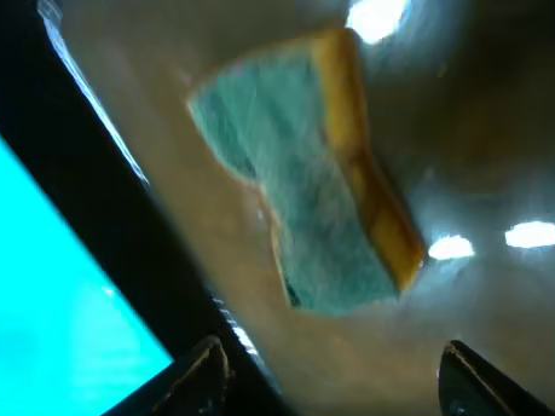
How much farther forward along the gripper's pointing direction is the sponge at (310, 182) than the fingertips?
about 48 mm
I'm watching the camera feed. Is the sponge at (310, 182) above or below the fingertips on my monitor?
above
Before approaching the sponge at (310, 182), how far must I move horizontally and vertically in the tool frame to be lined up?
7 mm left, 28 mm up
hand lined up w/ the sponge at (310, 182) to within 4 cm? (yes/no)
yes
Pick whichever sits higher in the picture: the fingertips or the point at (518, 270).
the point at (518, 270)
